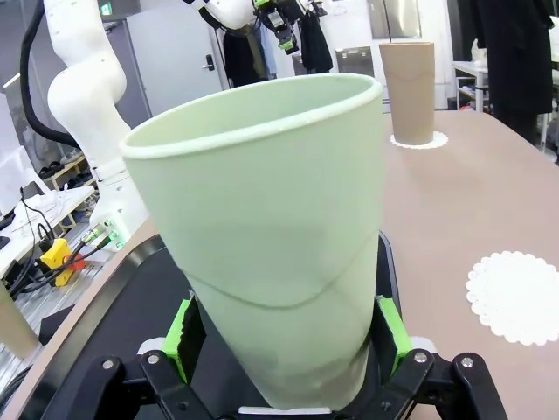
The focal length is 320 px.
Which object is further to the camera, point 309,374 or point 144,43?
point 144,43

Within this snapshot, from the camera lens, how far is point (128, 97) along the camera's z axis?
3988mm

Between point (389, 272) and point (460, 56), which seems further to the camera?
point (460, 56)

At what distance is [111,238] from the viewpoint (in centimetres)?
58.8

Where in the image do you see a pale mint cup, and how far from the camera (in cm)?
[272,237], 7.4 cm

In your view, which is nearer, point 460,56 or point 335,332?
point 335,332

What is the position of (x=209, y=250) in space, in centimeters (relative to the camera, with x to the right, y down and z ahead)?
(-1.9, 0.8, 7.7)

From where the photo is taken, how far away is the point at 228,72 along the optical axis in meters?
3.432

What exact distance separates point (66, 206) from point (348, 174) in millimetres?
988

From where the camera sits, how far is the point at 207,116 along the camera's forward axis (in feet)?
0.391

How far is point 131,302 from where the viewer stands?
0.262 metres

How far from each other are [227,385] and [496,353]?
0.170 metres

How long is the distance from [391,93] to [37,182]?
106.3 cm

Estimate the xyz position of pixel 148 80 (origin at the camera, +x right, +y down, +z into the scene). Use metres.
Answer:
(-1.772, -1.794, 3.629)

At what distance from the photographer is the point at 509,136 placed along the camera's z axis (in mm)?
436

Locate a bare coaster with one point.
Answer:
[516,297]

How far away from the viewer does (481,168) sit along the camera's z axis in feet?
1.167

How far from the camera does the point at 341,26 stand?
3119 mm

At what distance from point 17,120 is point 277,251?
3733 millimetres
